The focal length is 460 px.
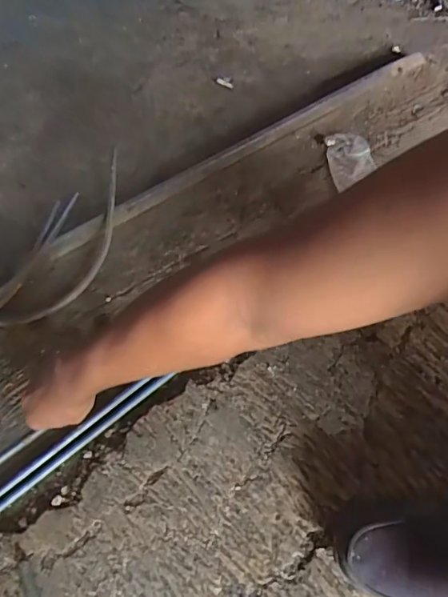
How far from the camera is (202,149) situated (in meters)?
0.992

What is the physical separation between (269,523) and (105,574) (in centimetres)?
18.7

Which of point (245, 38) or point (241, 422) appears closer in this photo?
point (241, 422)

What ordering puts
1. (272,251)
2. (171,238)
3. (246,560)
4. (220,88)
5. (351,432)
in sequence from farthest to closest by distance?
(220,88) > (171,238) > (351,432) > (246,560) > (272,251)

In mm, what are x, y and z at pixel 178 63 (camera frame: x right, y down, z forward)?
(-115, -598, 1165)

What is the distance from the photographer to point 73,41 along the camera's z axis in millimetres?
1278

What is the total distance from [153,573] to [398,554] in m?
0.257

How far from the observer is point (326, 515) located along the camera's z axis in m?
0.527

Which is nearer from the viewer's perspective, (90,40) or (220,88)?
(220,88)

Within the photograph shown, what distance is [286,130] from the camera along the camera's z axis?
925 millimetres

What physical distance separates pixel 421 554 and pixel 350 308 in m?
0.337

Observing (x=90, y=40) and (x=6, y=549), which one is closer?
(x=6, y=549)

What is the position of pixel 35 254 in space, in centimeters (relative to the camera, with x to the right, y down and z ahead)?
(-30.8, -7.3, 74.8)

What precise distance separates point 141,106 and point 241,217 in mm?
454

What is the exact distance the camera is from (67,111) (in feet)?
3.667

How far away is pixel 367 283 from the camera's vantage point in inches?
9.49

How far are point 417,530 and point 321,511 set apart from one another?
104mm

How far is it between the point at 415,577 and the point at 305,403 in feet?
0.725

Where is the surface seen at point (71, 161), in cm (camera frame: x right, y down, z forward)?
(-31.5, -28.4, 94.7)

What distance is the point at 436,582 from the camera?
17.06 inches

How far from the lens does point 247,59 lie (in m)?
1.201

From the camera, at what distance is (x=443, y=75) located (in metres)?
1.024

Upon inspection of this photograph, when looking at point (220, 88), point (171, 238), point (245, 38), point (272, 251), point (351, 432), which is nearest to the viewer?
point (272, 251)
